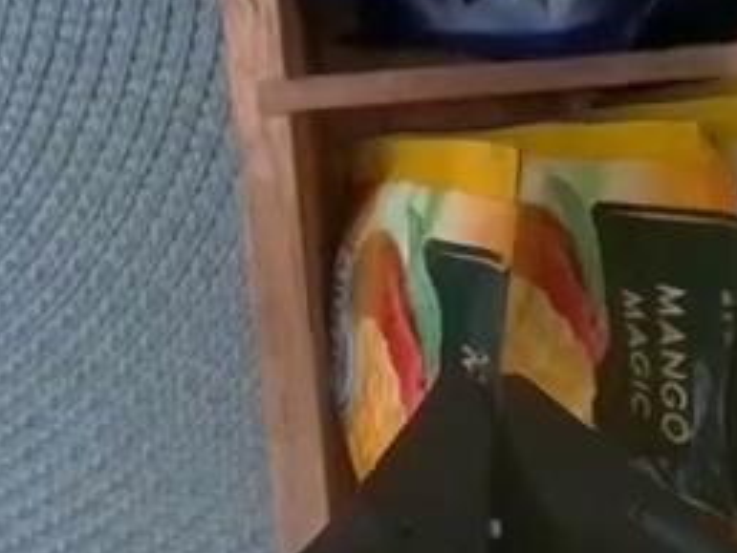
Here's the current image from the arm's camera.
Seen from the camera, pixel (540,479) lies at a depth of 0.08 meters.
Pixel (543,81) is at a depth of 0.12 meters.
Pixel (640,414) appears at a camera distance of 0.12 meters.
How much farther pixel (182,365) is than pixel (592,514) from the camera: 0.11 meters.
Seen from the camera, pixel (176,196) lies at a depth of 0.18 meters.
Between pixel (592,514) and pixel (176,196), the distance is 0.13 meters.
In this image, the depth of pixel (322,479) is roughly 0.13 meters.
